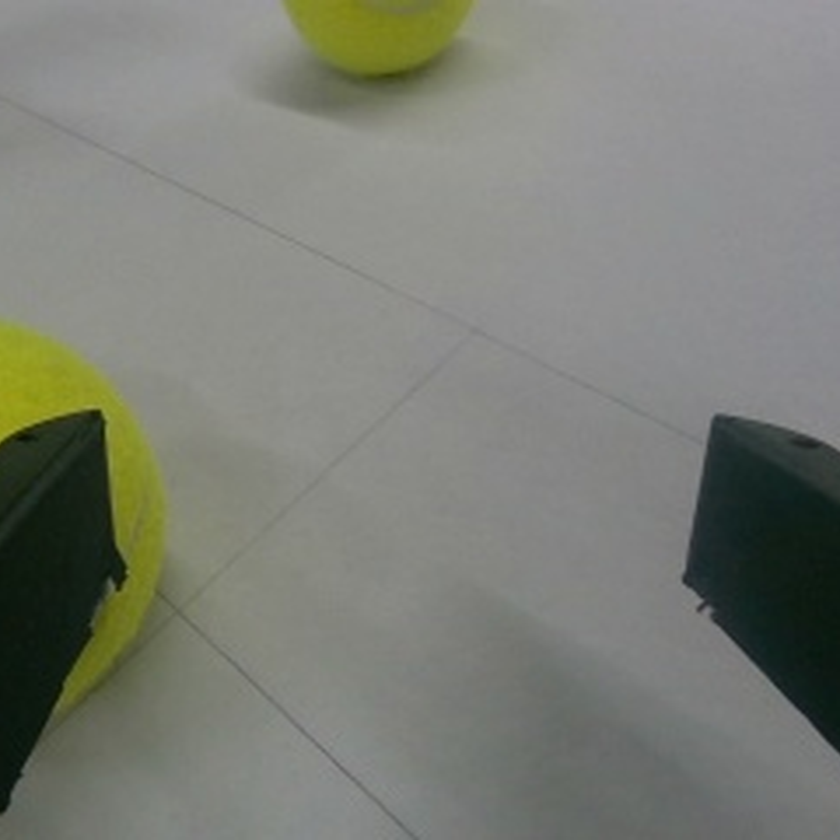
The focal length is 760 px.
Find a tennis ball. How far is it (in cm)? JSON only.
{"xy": [376, 36], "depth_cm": 23.6}
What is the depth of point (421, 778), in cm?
12.0
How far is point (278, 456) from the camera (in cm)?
16.4
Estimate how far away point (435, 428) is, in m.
0.164
